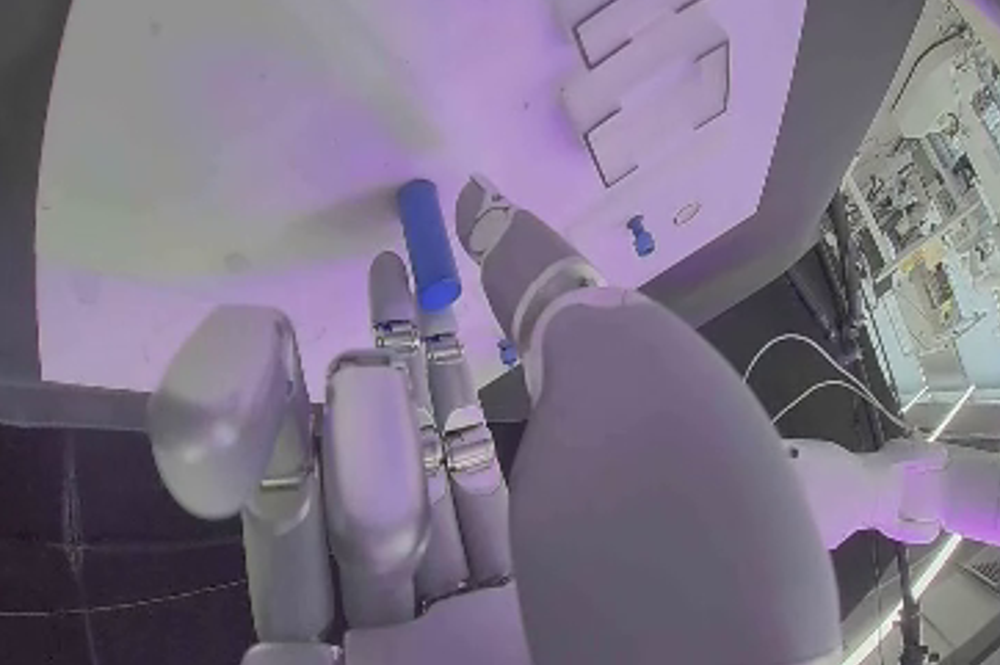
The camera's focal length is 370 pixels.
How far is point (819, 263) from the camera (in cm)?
67.3
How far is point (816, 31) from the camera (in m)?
0.140
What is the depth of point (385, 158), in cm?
12.9
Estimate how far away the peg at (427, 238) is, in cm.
12.9
